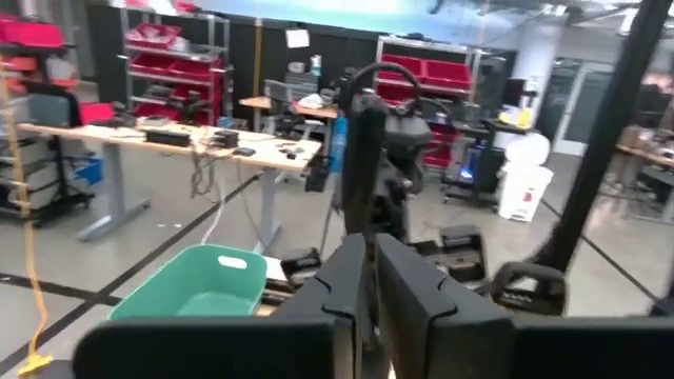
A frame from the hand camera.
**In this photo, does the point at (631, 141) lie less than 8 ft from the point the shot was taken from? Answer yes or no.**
no

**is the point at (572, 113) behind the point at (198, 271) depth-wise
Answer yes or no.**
yes

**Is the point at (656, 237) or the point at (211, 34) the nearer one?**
point at (656, 237)

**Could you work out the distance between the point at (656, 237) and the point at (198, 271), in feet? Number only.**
15.5

